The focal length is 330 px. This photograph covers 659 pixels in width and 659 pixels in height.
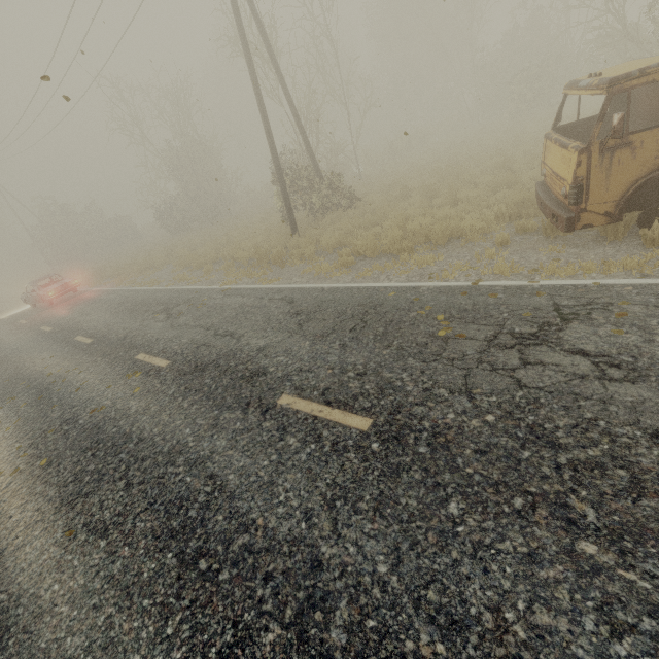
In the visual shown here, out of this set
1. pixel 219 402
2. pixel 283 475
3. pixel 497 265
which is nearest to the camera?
pixel 283 475

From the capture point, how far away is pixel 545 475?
8.93ft

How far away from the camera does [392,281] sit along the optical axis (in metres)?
7.39

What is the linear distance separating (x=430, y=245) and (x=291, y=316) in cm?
426

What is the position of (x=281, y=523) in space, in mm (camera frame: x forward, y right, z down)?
(3121, -454, 1839)

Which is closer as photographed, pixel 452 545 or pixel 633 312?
pixel 452 545

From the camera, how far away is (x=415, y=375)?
13.9 feet

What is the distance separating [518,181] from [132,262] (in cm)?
2103

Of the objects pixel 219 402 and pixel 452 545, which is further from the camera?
pixel 219 402

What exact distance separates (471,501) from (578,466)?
0.91m

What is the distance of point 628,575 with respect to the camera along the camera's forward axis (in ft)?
6.81

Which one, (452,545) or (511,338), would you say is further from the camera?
(511,338)

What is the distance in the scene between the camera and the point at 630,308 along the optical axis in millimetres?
4125

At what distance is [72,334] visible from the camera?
37.7ft

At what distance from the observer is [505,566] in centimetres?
231

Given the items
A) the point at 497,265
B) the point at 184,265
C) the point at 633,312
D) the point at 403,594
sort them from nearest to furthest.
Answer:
the point at 403,594 → the point at 633,312 → the point at 497,265 → the point at 184,265

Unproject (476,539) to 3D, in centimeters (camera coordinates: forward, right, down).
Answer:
(250, 112, 159)

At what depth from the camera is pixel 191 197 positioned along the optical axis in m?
25.3

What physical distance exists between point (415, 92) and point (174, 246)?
28004mm

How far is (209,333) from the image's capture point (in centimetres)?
764

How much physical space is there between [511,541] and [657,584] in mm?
780

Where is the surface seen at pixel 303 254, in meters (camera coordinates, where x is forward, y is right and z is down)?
(11.54, -0.92, -2.61)
